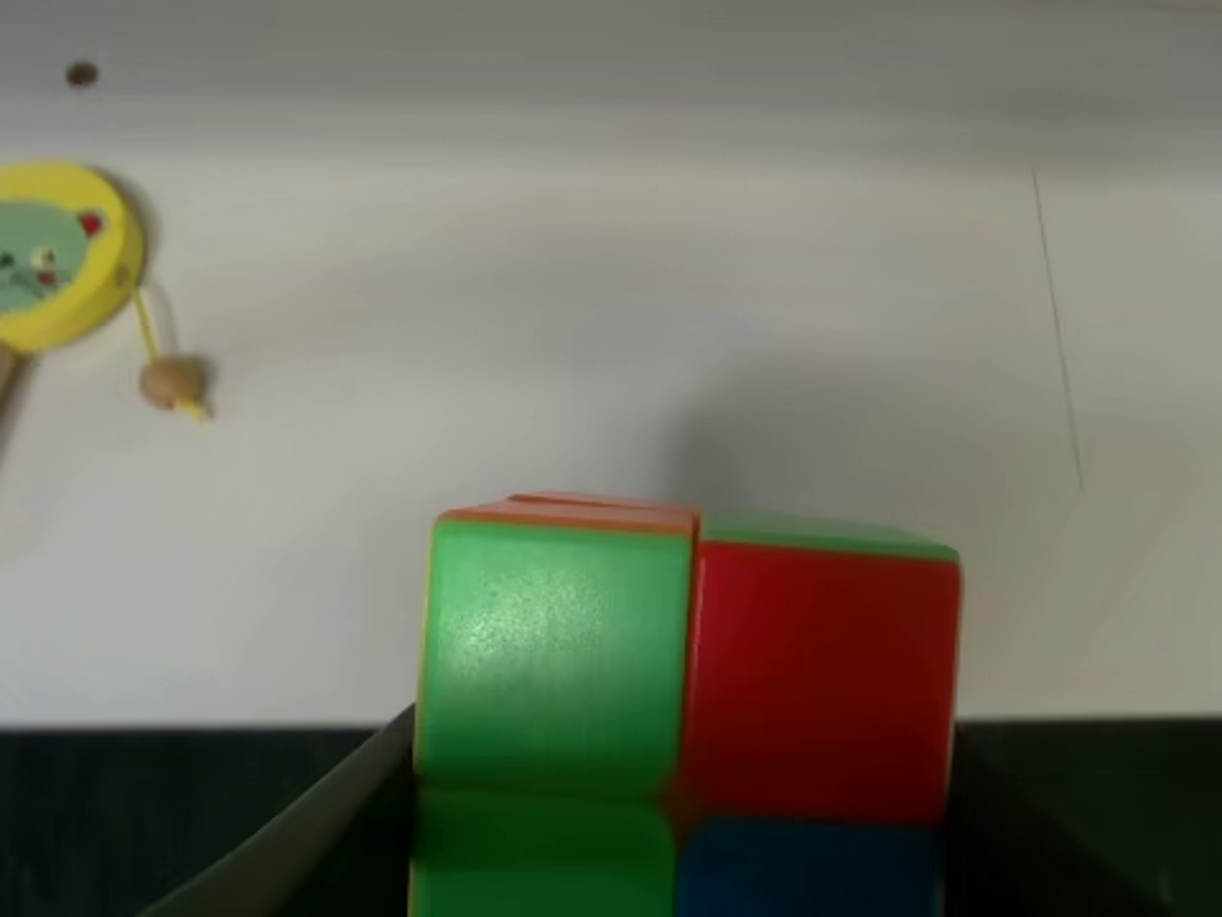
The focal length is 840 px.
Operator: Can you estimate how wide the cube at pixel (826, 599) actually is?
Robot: Around 24 millimetres.
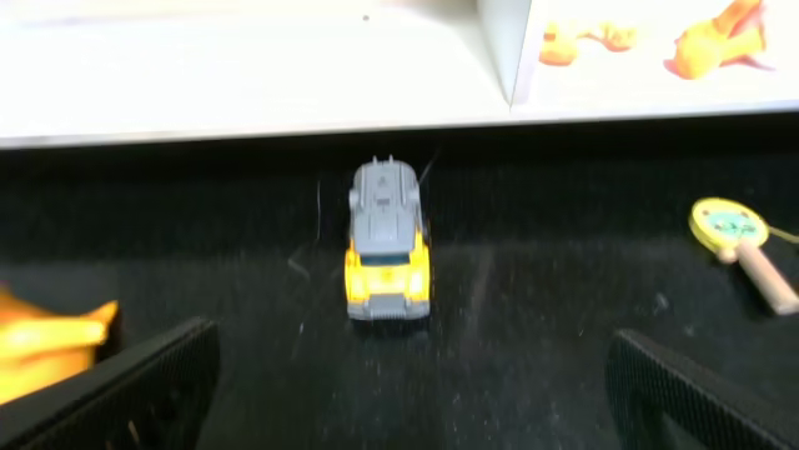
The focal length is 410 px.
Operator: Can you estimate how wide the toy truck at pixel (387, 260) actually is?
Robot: Around 52 millimetres.
